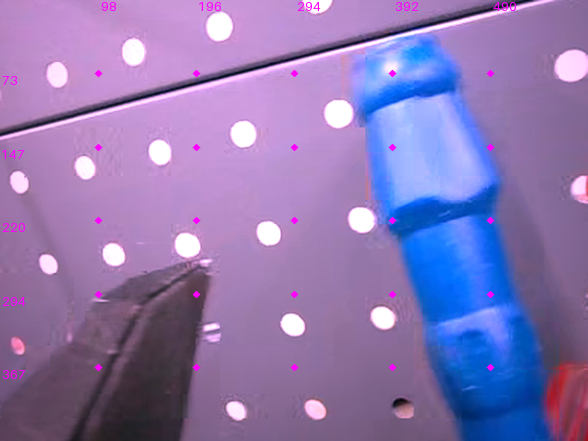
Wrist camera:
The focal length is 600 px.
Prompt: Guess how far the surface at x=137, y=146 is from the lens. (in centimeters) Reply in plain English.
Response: 17.9 cm, roughly.

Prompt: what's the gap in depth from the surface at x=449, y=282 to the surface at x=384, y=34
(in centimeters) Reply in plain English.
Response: It's 3.6 cm deeper.

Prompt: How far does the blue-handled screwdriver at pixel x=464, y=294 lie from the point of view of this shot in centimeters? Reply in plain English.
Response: Its depth is about 10.6 cm.

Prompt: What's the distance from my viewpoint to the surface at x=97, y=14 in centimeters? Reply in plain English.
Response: 17.5 cm.

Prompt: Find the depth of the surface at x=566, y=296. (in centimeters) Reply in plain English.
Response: The depth is 13.6 cm.

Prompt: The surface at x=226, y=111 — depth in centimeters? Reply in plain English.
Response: About 16.4 cm from the camera.

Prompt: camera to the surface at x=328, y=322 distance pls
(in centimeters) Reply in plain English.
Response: Its depth is about 16.4 cm.

